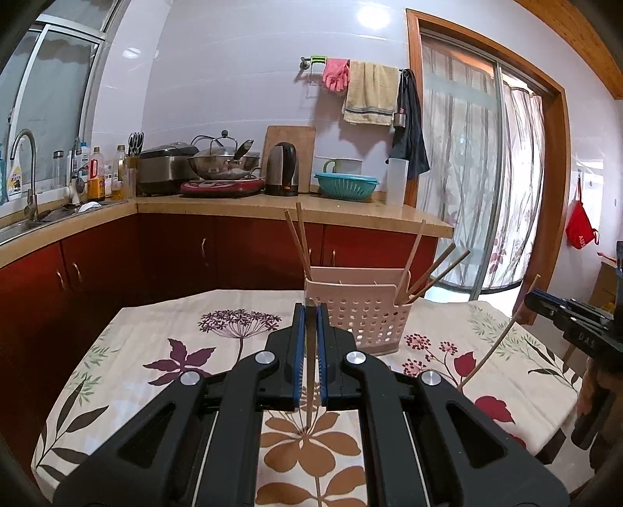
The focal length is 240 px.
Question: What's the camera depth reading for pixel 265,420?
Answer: It's 25.3 centimetres away.

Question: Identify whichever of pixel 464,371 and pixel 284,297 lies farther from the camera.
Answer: It would be pixel 284,297.

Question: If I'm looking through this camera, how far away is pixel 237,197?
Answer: Estimated at 84.9 centimetres.

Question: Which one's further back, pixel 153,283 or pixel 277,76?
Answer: Pixel 277,76 is more distant.

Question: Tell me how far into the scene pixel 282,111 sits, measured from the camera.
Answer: It's about 111.2 centimetres away.

